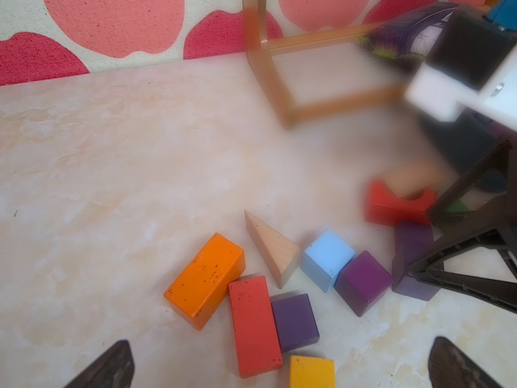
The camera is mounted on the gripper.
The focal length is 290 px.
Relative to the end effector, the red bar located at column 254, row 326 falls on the left.
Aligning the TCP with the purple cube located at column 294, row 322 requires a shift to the right.
